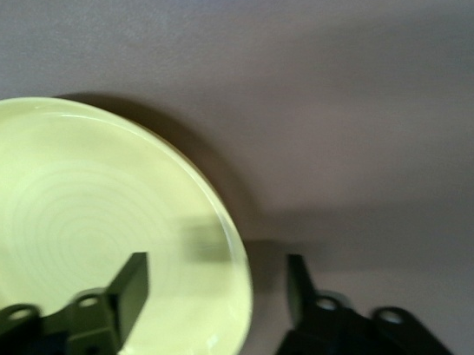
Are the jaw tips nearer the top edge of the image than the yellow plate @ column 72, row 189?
No.
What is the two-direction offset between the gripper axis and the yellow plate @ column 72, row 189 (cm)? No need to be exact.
Move the gripper 8cm to the left and 4cm up.
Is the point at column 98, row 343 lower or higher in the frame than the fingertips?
In the frame, the point at column 98, row 343 appears lower than the fingertips.
